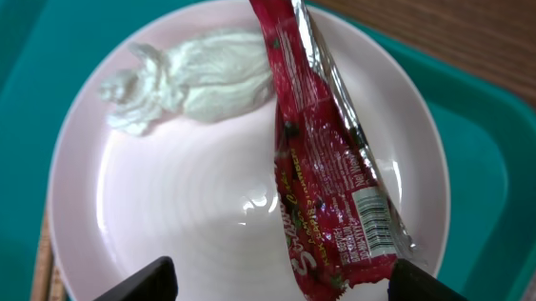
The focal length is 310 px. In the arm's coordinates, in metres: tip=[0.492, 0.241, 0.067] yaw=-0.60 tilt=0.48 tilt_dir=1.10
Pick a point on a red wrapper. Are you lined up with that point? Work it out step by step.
Red wrapper: at (317, 201)
Going straight down, the gripper lands at: (288, 243)
Offset right in the image ≈ 0.013 m
Offset up in the image ≈ 0.018 m
Image right, in the arm's axes = (cos(yaw), sin(yaw)) = (cos(-0.60), sin(-0.60)) = (0.825, -0.565)
Image up, in the arm's axes = (-sin(yaw), cos(yaw)) = (0.565, 0.825)
Move = offset right * image right + offset up * image up = 0.013 * (0.825, -0.565) + 0.018 * (0.565, 0.825) = (0.021, 0.008) m
Target = tip + move = (0.492, 0.241) + (0.021, 0.008) = (0.513, 0.249) m
Length of the move = sqrt(0.021^2 + 0.008^2) = 0.022 m
Lined up (within 0.02 m)? 0.022 >= 0.02, so no
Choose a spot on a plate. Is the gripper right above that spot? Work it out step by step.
Plate: at (170, 240)
Going straight down, the gripper lands at: (288, 243)
Offset right in the image ≈ -0.063 m
Offset up in the image ≈ -0.003 m
Image right, in the arm's axes = (cos(yaw), sin(yaw)) = (cos(-0.60), sin(-0.60)) = (0.825, -0.565)
Image up, in the arm's axes = (-sin(yaw), cos(yaw)) = (0.565, 0.825)
Move = offset right * image right + offset up * image up = -0.063 * (0.825, -0.565) + (-0.003) * (0.565, 0.825) = (-0.054, 0.033) m
Target = tip + move = (0.492, 0.241) + (-0.054, 0.033) = (0.438, 0.274) m
Length of the move = sqrt((-0.054)^2 + 0.033^2) = 0.063 m
Lined up (within 0.02 m)? 0.063 >= 0.02, so no
